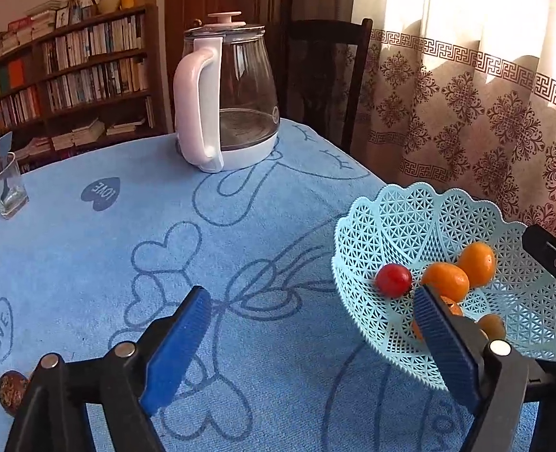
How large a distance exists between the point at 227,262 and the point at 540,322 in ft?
0.93

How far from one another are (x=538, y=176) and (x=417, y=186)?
41.4 cm

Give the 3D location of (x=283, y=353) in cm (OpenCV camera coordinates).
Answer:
(0.2, 9.2, 19.9)

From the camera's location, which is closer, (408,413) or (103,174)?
(408,413)

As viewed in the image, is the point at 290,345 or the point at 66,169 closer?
the point at 290,345

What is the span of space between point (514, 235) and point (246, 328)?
10.46 inches

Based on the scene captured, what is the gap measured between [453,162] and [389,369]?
0.68 meters

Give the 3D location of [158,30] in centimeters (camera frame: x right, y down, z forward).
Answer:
(-78.5, -117.9, 143.5)

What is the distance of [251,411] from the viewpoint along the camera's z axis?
165 mm

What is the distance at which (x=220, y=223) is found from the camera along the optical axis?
302 mm

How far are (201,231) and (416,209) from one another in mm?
216

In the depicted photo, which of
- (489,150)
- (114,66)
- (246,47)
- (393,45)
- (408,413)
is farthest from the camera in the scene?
(114,66)

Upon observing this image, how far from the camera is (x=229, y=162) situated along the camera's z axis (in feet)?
1.25

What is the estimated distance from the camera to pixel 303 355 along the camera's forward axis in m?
0.20

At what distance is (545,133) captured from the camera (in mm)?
387

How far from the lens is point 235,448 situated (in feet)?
0.47

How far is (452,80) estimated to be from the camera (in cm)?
66.0

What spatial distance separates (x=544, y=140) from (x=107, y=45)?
6.607 ft

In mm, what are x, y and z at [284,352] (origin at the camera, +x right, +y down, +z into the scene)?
(3, 91, 199)

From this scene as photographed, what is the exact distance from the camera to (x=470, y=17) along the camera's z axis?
509 mm

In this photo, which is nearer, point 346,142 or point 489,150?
point 489,150

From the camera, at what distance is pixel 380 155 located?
108.2 centimetres

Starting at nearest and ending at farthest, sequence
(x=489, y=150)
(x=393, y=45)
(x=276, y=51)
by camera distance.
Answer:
(x=489, y=150) → (x=393, y=45) → (x=276, y=51)
